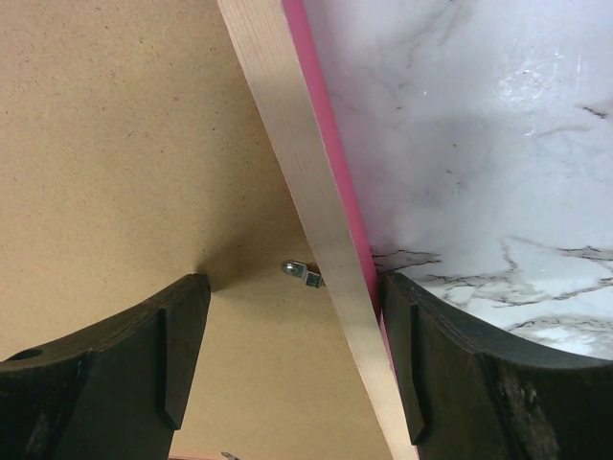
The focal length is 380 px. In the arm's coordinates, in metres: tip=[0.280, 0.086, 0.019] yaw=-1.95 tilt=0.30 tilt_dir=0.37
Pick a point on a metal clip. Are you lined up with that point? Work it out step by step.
Metal clip: at (294, 268)
Going straight down, the gripper lands at: (294, 280)
Error right in the picture: about 0.000 m
Error up in the picture: about 0.008 m
Picture right, in the arm's axes = (cos(yaw), sin(yaw)) = (cos(-1.95), sin(-1.95)) = (-0.370, -0.929)
Picture up, in the arm's axes = (-sin(yaw), cos(yaw)) = (0.929, -0.370)
Move = error right * picture right + error up * picture up = 0.000 * (-0.370, -0.929) + 0.008 * (0.929, -0.370) = (0.007, -0.003) m
New position = tip + move = (0.280, 0.086) + (0.007, -0.003) = (0.287, 0.083) m
Length of the move = sqrt(0.007^2 + (-0.003)^2) = 0.008 m
Lined up (within 0.02 m)? 0.008 < 0.02, so yes
